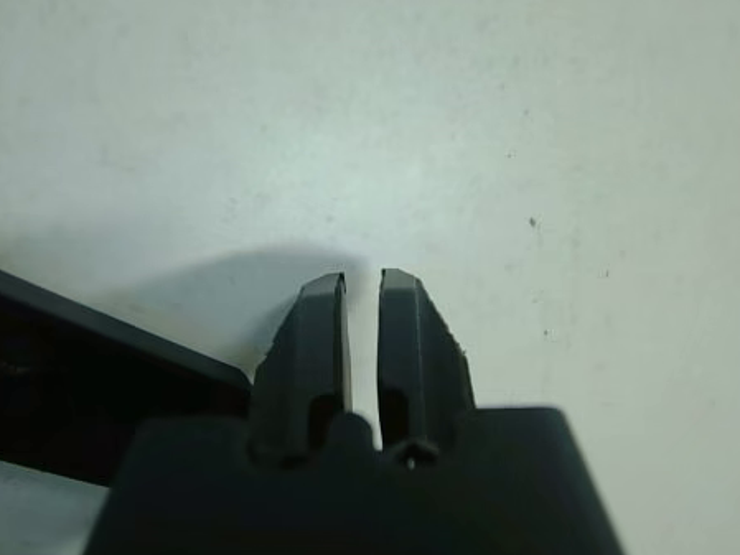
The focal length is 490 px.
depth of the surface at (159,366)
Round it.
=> 10 cm
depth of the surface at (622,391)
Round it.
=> 19 cm
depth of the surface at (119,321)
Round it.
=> 10 cm
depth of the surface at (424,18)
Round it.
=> 12 cm
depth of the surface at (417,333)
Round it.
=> 9 cm
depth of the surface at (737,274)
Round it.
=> 20 cm
